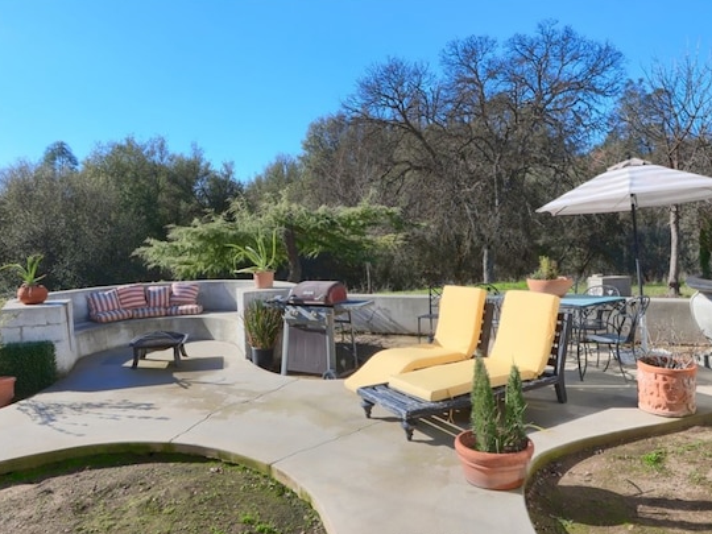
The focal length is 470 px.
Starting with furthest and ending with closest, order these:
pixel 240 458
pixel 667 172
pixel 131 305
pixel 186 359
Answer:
pixel 131 305 > pixel 186 359 > pixel 667 172 > pixel 240 458

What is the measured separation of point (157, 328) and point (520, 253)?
1161 centimetres

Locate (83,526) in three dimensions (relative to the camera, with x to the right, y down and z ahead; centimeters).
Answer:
(-143, 137, 249)

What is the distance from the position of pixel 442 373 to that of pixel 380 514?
1520mm

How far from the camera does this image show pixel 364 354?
6418mm

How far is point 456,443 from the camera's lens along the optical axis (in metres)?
2.67

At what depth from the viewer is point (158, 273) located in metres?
14.8

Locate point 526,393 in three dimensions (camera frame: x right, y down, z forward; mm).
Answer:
(1484, 1100, 4083)

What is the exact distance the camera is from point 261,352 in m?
5.86

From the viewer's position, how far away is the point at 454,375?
11.9ft

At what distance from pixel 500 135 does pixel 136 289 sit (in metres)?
10.9

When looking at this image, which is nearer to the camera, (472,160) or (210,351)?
(210,351)

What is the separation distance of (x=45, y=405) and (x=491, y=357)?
411 cm

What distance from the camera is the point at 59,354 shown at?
550 centimetres

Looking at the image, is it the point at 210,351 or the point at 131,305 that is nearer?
the point at 210,351

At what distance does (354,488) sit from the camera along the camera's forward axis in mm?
2616

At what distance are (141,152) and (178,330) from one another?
1163 centimetres

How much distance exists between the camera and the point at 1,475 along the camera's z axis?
3.18 meters

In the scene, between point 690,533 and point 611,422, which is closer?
point 690,533

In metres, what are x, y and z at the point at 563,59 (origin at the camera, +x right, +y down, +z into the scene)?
(5.72, -5.69, 13.03)

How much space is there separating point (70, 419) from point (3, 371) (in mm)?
1607

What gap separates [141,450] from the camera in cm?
343

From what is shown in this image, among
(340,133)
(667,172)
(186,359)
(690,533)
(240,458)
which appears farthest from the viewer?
(340,133)
